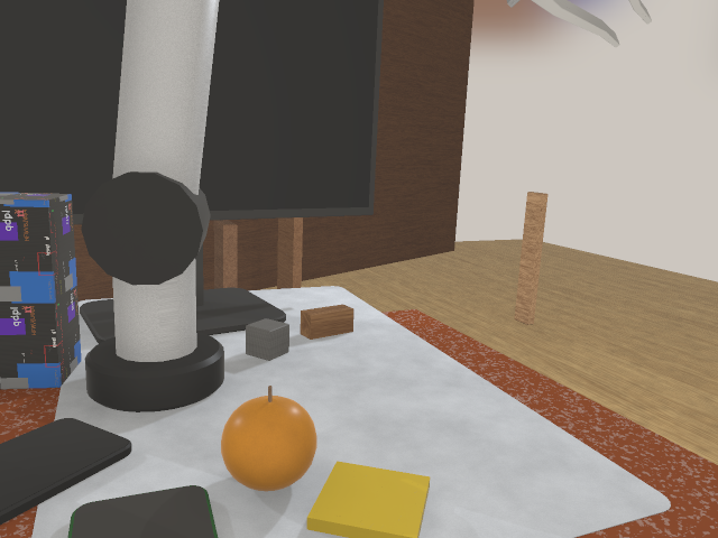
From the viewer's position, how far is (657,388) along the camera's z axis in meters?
2.386

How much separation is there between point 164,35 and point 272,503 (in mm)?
340

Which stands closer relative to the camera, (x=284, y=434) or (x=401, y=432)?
(x=284, y=434)

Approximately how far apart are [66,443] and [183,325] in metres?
0.128

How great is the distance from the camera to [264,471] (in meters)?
0.342

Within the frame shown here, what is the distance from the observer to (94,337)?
0.624 metres

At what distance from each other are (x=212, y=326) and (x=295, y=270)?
2271 mm

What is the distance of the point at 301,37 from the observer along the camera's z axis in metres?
0.729

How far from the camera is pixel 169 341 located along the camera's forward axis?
481 mm

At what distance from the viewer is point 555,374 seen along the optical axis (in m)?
2.483

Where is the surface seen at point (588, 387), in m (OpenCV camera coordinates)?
(0.944, 0.487, 2.365)

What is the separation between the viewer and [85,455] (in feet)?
1.255

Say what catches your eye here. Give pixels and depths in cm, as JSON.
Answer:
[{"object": "monitor", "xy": [257, 127], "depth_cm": 72.1}, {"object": "block", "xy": [267, 339], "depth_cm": 58.2}, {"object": "tile", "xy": [369, 503], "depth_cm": 34.5}]

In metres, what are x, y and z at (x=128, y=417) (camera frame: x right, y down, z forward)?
(-0.182, 0.118, 0.455)

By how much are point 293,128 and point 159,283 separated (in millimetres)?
361

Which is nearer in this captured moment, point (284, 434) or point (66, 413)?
point (284, 434)

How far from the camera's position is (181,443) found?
420mm

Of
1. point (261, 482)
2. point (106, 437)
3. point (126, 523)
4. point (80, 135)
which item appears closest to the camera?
point (126, 523)
